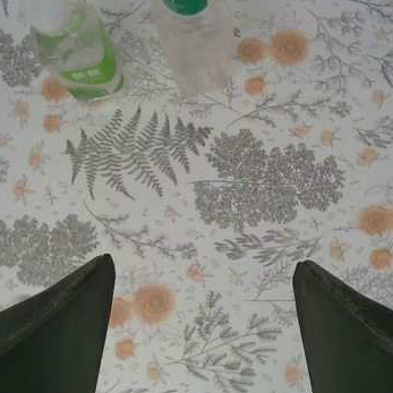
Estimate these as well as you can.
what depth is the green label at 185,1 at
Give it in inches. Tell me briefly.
Looking through the camera, the green label at 185,1 is about 12.2 in away.
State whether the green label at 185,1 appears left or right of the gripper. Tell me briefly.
With the gripper as reference, the green label at 185,1 sits to the left.
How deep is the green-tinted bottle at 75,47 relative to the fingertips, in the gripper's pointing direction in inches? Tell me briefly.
The approach-axis offset between the TCP and the green-tinted bottle at 75,47 is 9.8 in.
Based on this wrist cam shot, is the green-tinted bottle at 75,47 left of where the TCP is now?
yes
